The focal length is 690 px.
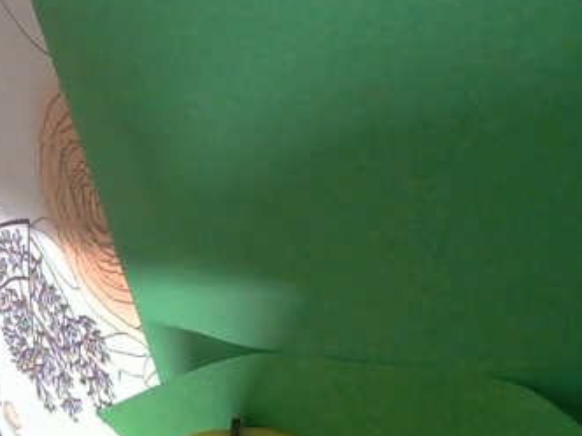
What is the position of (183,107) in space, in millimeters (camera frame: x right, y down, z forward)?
(-13, -13, 79)

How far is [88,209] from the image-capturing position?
0.344ft

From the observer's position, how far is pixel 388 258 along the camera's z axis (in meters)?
0.068

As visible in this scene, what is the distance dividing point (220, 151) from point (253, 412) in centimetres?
3.5

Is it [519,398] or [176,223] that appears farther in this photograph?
[176,223]

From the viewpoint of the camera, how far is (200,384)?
0.313 feet

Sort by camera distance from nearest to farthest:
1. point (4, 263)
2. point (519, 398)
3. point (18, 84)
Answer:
1. point (519, 398)
2. point (18, 84)
3. point (4, 263)

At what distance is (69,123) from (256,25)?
0.045 meters

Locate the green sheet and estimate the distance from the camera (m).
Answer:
(454, 46), 0.055 m

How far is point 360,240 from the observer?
0.069m

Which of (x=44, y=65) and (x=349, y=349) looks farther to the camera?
(x=44, y=65)

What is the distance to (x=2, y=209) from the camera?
12.8 cm

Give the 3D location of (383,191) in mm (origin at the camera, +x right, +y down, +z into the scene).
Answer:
(8, -2, 65)

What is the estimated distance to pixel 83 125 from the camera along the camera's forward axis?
0.097m

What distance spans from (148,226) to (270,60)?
34 mm

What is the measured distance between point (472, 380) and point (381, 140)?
0.024m

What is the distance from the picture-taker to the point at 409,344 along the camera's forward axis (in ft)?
0.228

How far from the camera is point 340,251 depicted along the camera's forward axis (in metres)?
0.071
